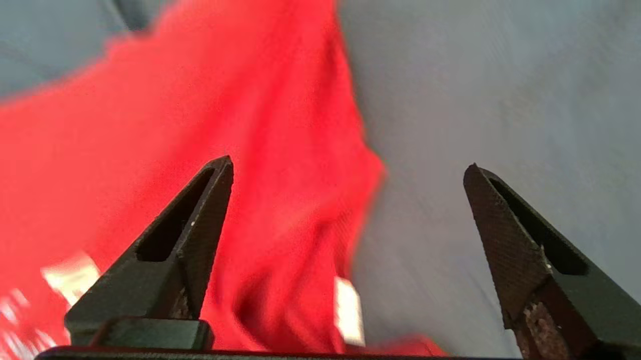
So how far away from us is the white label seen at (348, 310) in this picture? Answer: It's roughly 230 millimeters from the lens.
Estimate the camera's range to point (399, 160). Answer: About 236 millimeters from the camera.
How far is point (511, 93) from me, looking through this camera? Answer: It's about 223 millimeters away.
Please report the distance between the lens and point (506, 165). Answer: 224 millimeters.
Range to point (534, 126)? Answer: About 221 millimeters.
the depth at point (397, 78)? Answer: About 230 millimeters.
